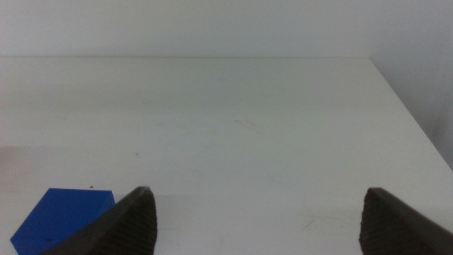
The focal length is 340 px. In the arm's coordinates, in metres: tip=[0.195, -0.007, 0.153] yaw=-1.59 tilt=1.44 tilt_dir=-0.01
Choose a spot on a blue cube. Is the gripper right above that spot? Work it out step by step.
Blue cube: pixel (64, 218)
Spot straight below the gripper: below the picture
Offset right in the picture ~ -0.132 m
Offset up in the picture ~ 0.088 m
Picture right, in the arm's axes = (cos(yaw), sin(yaw)) = (cos(-1.59), sin(-1.59)) = (-0.019, -1.000)
Picture up, in the arm's axes = (-sin(yaw), cos(yaw)) = (1.000, -0.019)
Move = offset right * picture right + offset up * picture up = -0.132 * (-0.019, -1.000) + 0.088 * (1.000, -0.019) = (0.091, 0.130) m
Goal = tip + move = (0.195, -0.007) + (0.091, 0.130) = (0.286, 0.123) m
Distance to move = sqrt(0.091**2 + 0.130**2) = 0.159 m
Lined up (within 0.02 m)? 0.159 >= 0.02, so no
